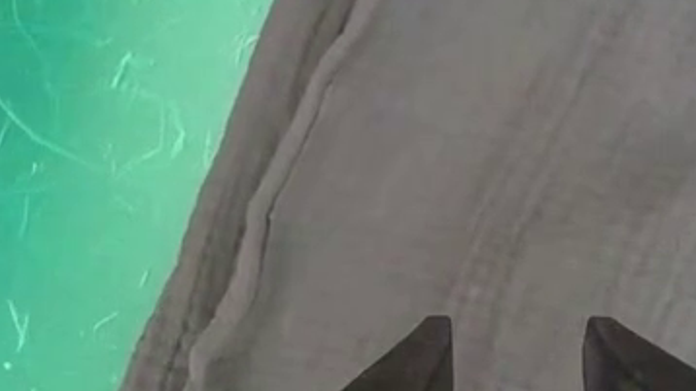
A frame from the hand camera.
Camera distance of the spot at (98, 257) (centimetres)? Depth: 22.0 centimetres.
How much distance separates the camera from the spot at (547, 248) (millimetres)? Roughly 176 millimetres.
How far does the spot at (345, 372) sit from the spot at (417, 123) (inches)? The distance is about 3.1 inches.
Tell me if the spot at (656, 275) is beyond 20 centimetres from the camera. no
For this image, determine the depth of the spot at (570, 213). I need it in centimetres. Somewhere near 17.6 centimetres.
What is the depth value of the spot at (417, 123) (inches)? Approximately 7.6 inches.
